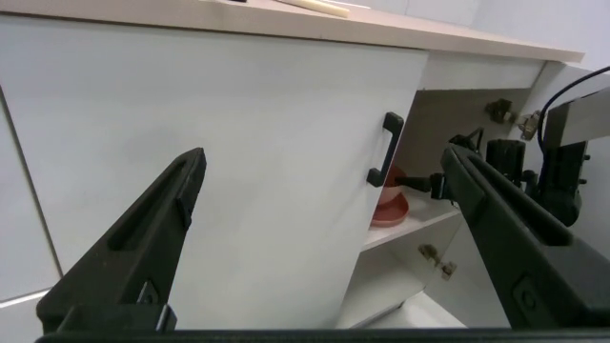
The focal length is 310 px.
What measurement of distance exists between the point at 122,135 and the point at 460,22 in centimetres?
133.9

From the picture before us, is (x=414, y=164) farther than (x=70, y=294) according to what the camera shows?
Yes

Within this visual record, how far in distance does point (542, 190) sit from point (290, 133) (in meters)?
0.446

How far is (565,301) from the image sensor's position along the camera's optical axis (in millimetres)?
70

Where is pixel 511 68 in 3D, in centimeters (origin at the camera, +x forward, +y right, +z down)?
(50.3, 33.6, -17.5)

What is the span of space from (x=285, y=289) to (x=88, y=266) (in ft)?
1.312

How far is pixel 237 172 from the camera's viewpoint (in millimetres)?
299

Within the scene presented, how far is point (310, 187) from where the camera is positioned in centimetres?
37.1

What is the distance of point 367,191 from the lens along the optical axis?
450 millimetres

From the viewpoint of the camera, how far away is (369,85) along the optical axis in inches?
13.40

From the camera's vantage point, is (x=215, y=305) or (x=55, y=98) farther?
(x=215, y=305)

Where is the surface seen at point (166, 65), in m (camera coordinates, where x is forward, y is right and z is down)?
(0.218, -0.097, -0.077)

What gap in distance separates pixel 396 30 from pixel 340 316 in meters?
0.646

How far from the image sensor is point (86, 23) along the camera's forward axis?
183mm

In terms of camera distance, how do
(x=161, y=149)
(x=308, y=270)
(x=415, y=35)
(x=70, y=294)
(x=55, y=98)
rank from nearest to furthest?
(x=70, y=294)
(x=55, y=98)
(x=161, y=149)
(x=415, y=35)
(x=308, y=270)

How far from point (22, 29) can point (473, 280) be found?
0.898m

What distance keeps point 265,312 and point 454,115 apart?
23.89 inches

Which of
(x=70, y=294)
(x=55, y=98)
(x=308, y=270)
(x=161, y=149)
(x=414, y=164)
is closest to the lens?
(x=70, y=294)

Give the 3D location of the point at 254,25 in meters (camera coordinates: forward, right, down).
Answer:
(0.230, -0.037, -0.111)

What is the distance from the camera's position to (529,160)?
2.087ft

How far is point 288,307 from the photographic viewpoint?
0.480 metres

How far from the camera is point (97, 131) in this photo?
0.706 ft

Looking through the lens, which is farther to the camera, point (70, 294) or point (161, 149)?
point (161, 149)
